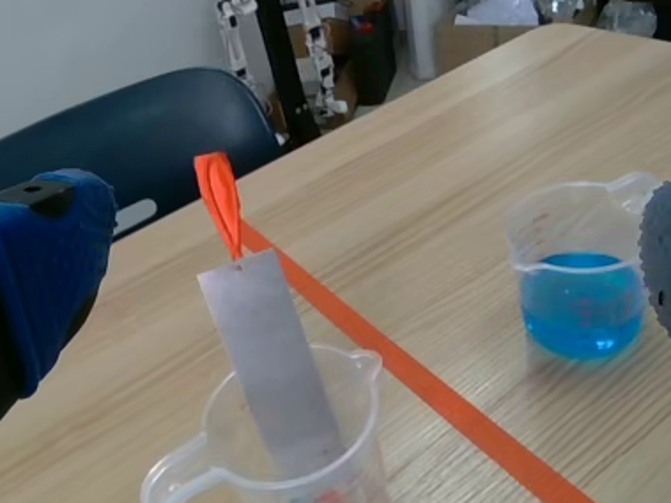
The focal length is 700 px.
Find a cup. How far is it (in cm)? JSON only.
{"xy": [576, 231], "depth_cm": 47.7}
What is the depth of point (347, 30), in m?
2.350
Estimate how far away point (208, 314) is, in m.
0.567
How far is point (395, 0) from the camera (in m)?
2.556
